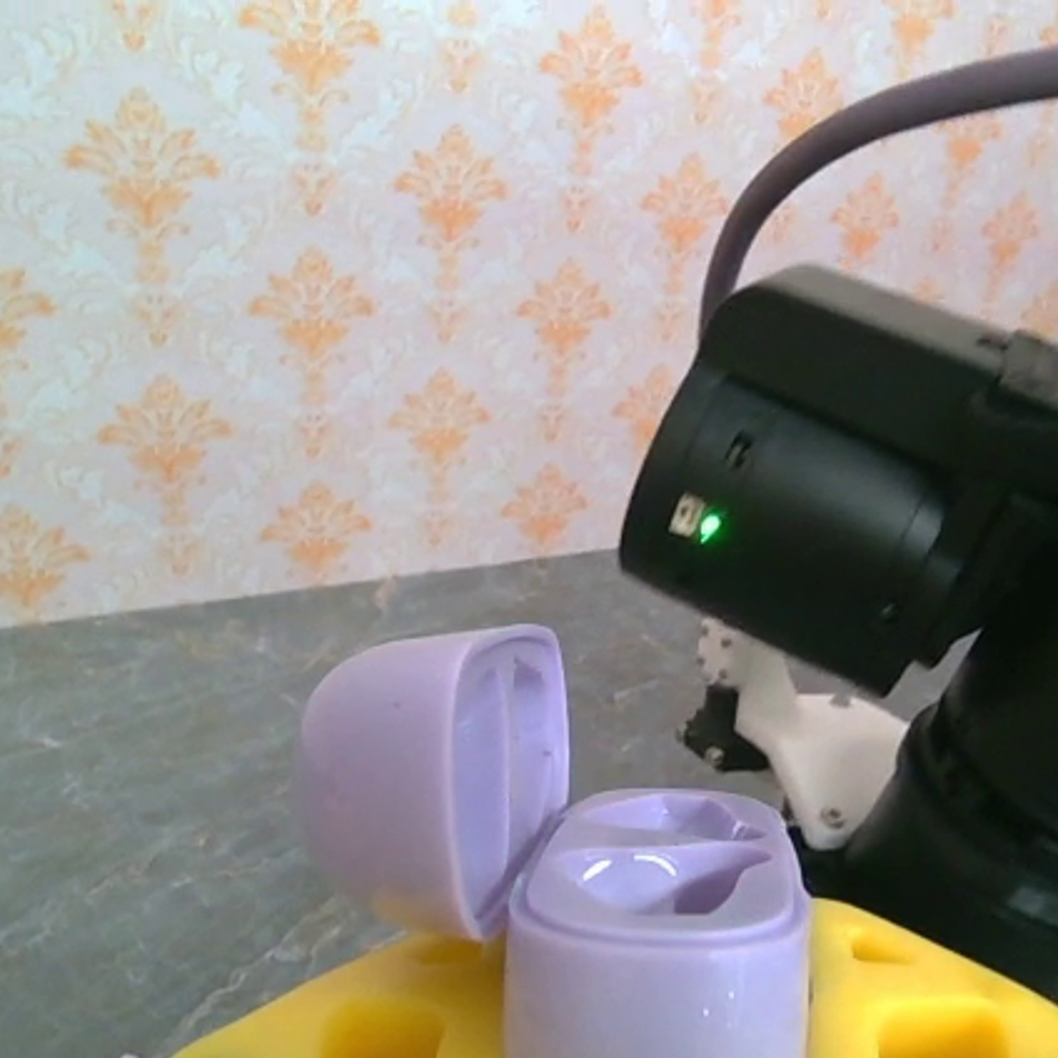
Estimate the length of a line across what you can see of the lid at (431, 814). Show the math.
Real span ≈ 2.0 cm
Opposite edges: (431, 637), (431, 931)
Span in pixels = 931 − 637 = 294 px
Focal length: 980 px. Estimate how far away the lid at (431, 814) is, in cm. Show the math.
Distance from the camera = focal length × real span / span in pixels = 980 × 2.0 / 294 = 6.7 cm
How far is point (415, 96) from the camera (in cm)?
47.0
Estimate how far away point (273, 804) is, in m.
0.41
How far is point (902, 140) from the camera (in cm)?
62.7
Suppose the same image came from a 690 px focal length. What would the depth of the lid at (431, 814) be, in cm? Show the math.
Distance from the camera = focal length × real span / span in pixels = 690 × 2.0 / 294 = 4.7 cm
